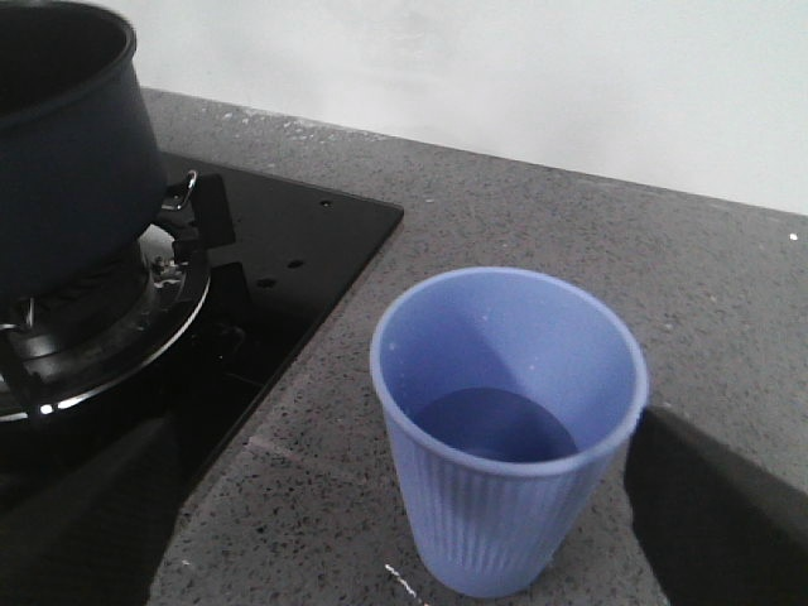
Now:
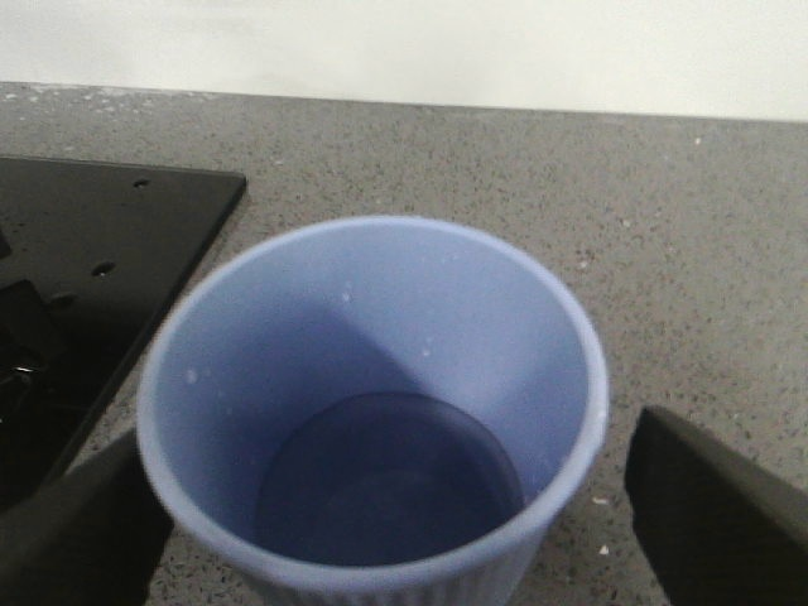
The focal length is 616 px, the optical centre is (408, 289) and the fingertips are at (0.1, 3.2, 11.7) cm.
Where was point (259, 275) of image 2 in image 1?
[435, 294]
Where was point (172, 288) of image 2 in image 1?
[343, 286]
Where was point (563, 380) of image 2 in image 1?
[620, 395]
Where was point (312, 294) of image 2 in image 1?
[464, 313]
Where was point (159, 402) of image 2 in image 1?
[382, 355]
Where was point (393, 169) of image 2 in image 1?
[520, 220]
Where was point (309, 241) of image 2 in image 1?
[469, 278]
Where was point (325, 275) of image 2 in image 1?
[474, 302]
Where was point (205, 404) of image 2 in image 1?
[397, 364]
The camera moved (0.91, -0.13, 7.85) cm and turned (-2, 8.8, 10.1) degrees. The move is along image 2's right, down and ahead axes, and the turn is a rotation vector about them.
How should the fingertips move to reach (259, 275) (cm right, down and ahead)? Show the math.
Same point in image 1: (435, 294)
Lens distortion: small
Corrected for the turn = (435, 294) rotated by (2, -8.8, -10.1) degrees = (339, 276)
Shift in x = 339 - 259 = 80 px
Pixels from centre = 339 - 408 = -69 px
Depth = (focal length * move right - pixels from centre * move ahead) / shift = (616 * 0.91 - (-69) * 7.85) / 80 = (560.56 - (-541.65)) / 80 = 1102.21 / 80 = 13.8 cm
Right of the camera = (x - centre x) * depth / focal length = (259 - 408) * 13.8 / 616 = -3.3 cm
Down from the camera = (y - centre y) * depth / focal length = (275 - 289) * 13.8 / 616 = -0.3 cm
From the fingertips = (right, down, depth) - fingertips = (-3.3, -0.3, 13.8) - (0.1, 3.2, 11.7) = (-3.4, -3.5, 2.1) cm
Is that point where the fingertips would close? no
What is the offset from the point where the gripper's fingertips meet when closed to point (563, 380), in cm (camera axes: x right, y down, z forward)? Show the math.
Same point in image 1: (620, 395)
Lens distortion: small
Corrected for the turn = (620, 395) rotated by (2, -8.8, -10.1) degrees = (531, 340)
Shift in y = 340 - 380 = -40 px
Pixels from centre = 340 - 289 = 51 px
Depth = (focal length * move down - pixels from centre * move ahead) / shift = (616 * (-0.13) - 51 * 7.85) / (-40) = (-80.08 - 400.35) / (-40) = -480.43 / (-40) = 12.0 cm
Right of the camera = (x - centre x) * depth / focal length = (563 - 408) * 12.0 / 616 = 3.0 cm
Down from the camera = (y - centre y) * depth / focal length = (380 - 289) * 12.0 / 616 = 1.8 cm
From the fingertips = (right, down, depth) - fingertips = (3.0, 1.8, 12.0) - (0.1, 3.2, 11.7) = (2.9, -1.4, 0.3) cm
Is that point where the fingertips would close? maybe
